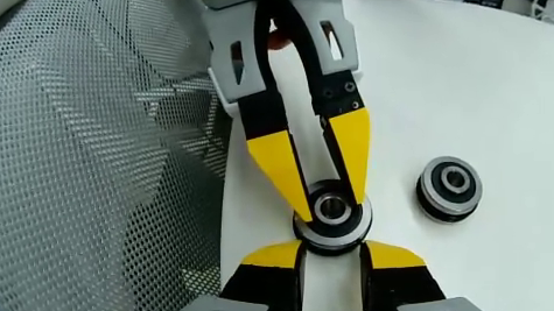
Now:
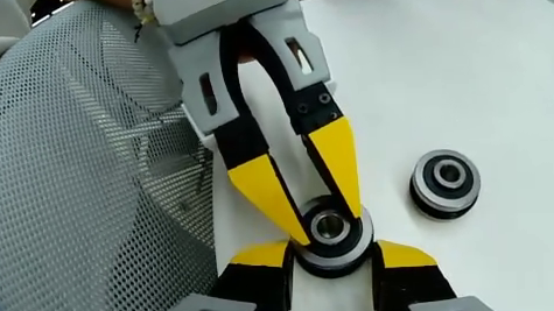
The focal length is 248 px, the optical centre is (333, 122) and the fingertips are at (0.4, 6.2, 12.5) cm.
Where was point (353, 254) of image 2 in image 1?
[349, 237]
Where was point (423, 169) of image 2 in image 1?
[432, 171]
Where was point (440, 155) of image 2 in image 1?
[448, 161]
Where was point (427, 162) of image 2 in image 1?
[436, 166]
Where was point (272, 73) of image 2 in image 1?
[302, 54]
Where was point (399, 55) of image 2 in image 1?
[423, 62]
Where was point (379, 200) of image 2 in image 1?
[384, 193]
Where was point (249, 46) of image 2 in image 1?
[283, 22]
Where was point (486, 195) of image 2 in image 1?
[486, 204]
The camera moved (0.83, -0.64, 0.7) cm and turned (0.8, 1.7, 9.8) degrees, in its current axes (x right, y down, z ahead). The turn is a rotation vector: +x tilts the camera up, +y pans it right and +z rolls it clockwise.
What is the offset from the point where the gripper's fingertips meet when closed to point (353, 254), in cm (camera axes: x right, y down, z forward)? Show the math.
Same point in image 1: (349, 237)
Lens distortion: too large to triangulate
Depth by eye ≈ 10.4 cm
Right of the camera ≈ 0.9 cm
Down from the camera ≈ 6.2 cm
Offset = (right, down, depth) - fingertips = (0.9, 6.2, 10.4) - (0.4, 6.2, 12.5) = (0.5, 0.0, -2.1) cm
Is that point where the fingertips would close? yes
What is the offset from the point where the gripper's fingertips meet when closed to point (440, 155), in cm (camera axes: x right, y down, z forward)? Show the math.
Same point in image 1: (448, 161)
Lens distortion: too large to triangulate
Depth by eye ≈ 14.2 cm
Right of the camera ≈ 6.6 cm
Down from the camera ≈ 2.1 cm
Offset = (right, down, depth) - fingertips = (6.6, 2.1, 14.2) - (0.4, 6.2, 12.5) = (6.2, -4.1, 1.7) cm
Is that point where the fingertips would close? no
